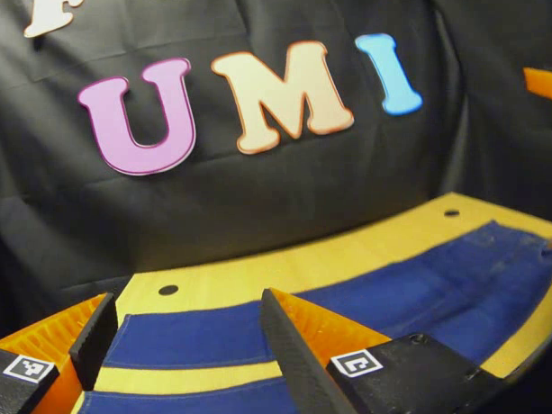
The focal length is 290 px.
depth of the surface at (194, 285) 26.2 inches
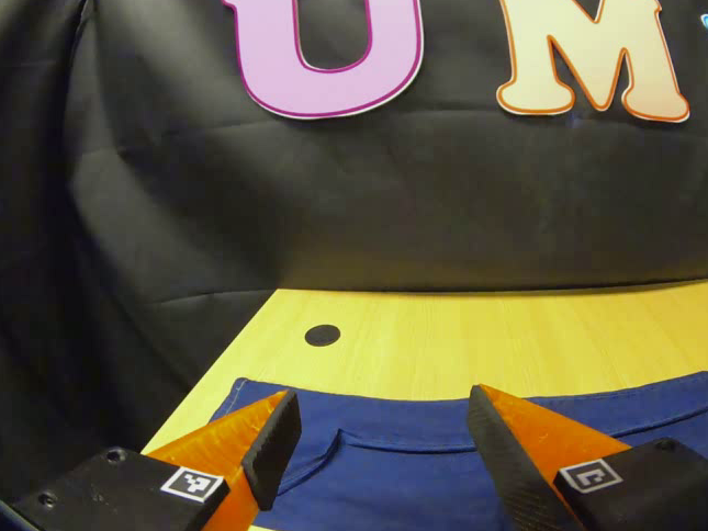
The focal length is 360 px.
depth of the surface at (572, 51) 12.4 inches
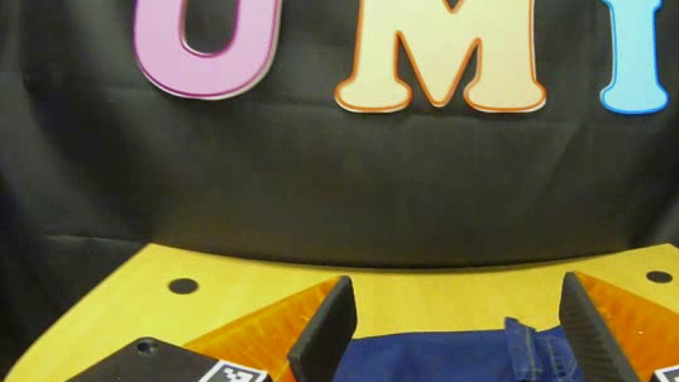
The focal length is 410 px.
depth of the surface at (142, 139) 25.3 inches
